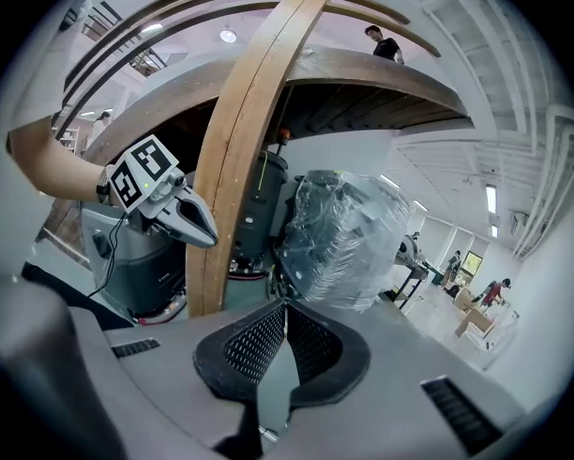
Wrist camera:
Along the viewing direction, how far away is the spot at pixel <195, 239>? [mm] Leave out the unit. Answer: 204
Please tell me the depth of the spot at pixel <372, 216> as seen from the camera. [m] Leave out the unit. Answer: 0.61
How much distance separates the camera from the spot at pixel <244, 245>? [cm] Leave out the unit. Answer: 110
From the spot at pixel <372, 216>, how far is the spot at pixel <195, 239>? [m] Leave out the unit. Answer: 0.69
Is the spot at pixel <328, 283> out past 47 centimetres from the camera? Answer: yes
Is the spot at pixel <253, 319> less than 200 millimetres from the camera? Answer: yes
